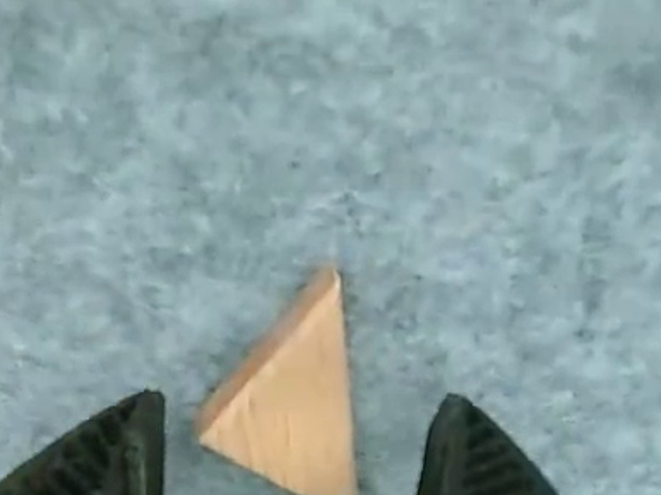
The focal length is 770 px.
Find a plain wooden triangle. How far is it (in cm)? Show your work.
Pixel: (291, 401)
Edge pixels: (201, 404), (349, 392)
Apparent size = √((349 − 201)² + (404 − 392)²) = 148 px
Actual size ≈ 2.5 cm
Distance from the camera = focal length × actual size / apparent size = 770 × 2.5 / 148 = 13.0 cm
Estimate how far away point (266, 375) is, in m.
0.118
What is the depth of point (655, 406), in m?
0.130
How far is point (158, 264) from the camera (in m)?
0.120
